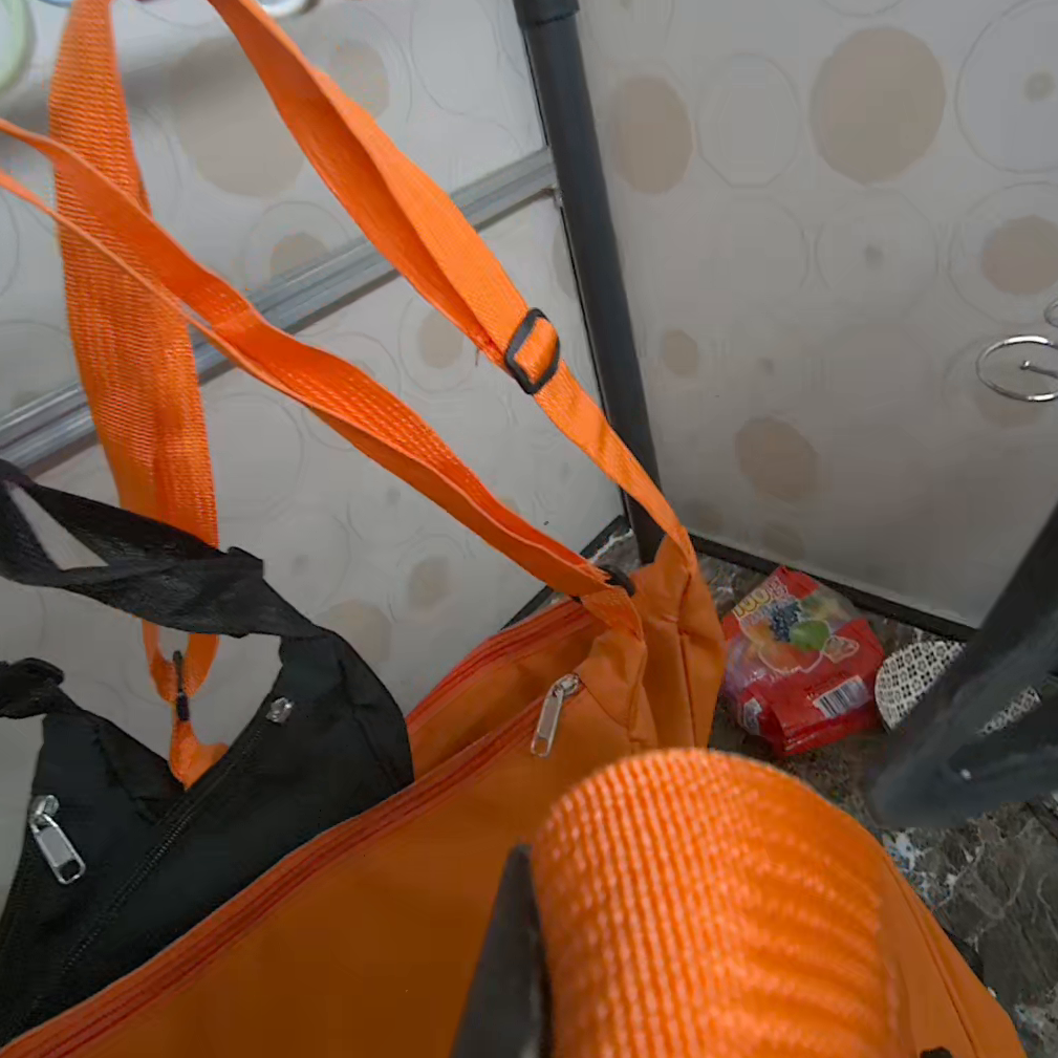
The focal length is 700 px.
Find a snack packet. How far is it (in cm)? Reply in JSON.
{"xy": [798, 660], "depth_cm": 63.5}
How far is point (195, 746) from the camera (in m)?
0.32
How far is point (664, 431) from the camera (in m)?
0.91
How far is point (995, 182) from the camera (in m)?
0.53
